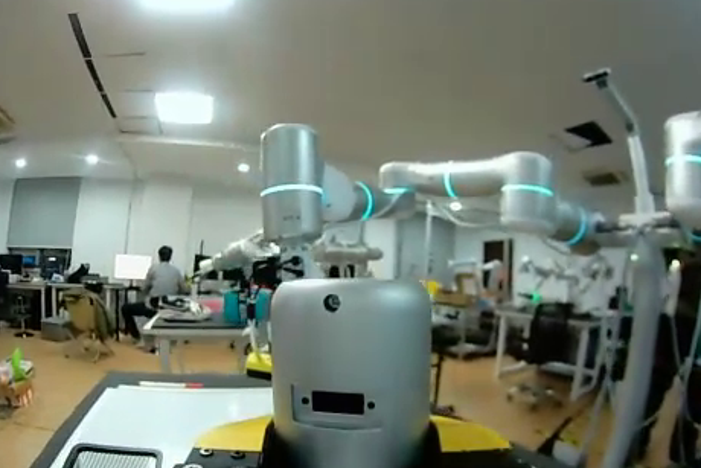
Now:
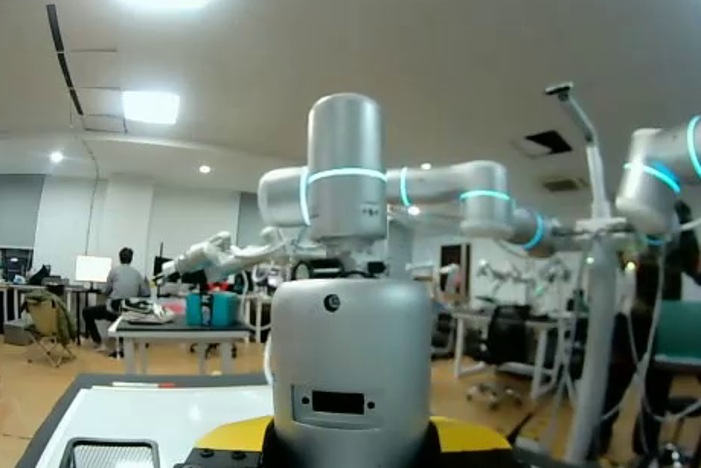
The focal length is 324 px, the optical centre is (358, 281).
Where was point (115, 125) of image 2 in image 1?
[150, 127]
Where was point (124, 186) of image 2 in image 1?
[162, 186]
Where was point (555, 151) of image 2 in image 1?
[595, 143]
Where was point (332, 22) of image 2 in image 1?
[362, 16]
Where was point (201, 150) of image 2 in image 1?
[239, 149]
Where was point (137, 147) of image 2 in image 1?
[174, 147]
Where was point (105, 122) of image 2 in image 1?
[140, 124]
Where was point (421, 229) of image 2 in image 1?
[463, 225]
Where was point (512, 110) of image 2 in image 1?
[550, 101]
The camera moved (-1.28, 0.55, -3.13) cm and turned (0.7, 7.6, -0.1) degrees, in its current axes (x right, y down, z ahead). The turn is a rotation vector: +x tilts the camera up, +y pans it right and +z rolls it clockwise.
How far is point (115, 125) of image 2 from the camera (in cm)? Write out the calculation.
Match in image 1: (150, 127)
Lens distortion: too large to triangulate
Estimated depth: about 256.0 cm
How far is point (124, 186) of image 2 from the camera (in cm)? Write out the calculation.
Match in image 1: (162, 186)
Lens distortion: too large to triangulate
Estimated depth: about 374.1 cm
